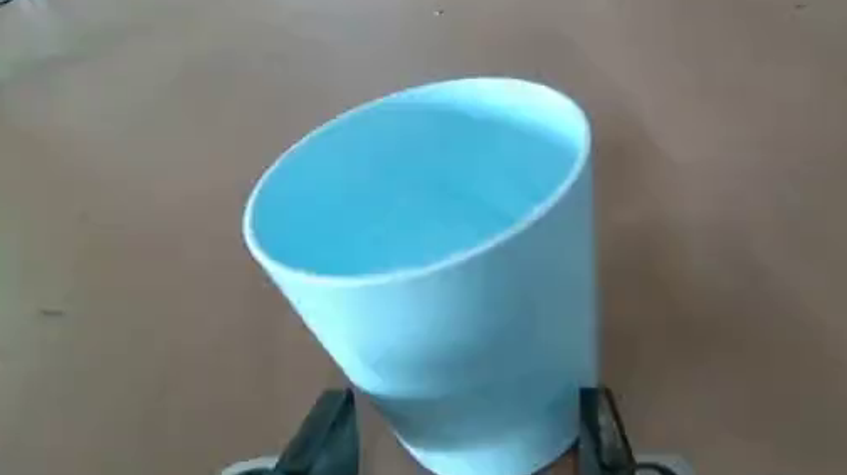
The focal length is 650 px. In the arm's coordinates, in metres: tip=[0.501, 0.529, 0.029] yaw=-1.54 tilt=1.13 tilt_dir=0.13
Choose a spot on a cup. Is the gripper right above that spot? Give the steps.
Cup: at (424, 229)
Going straight down, the gripper lands at: (493, 467)
Gap right in the picture ~ -0.009 m
Gap up in the picture ~ 0.042 m
Picture right, in the arm's axes = (cos(yaw), sin(yaw)) = (cos(-1.54), sin(-1.54)) = (0.031, -1.000)
Picture up, in the arm's axes = (-sin(yaw), cos(yaw)) = (1.000, 0.031)
Move = gap right * picture right + gap up * picture up = -0.009 * (0.031, -1.000) + 0.042 * (1.000, 0.031) = (0.042, 0.010) m
New position = tip + move = (0.501, 0.529) + (0.042, 0.010) = (0.543, 0.539) m
Length of the move = sqrt(0.042**2 + 0.010**2) = 0.043 m
Lined up (within 0.02 m)? 0.043 >= 0.02, so no
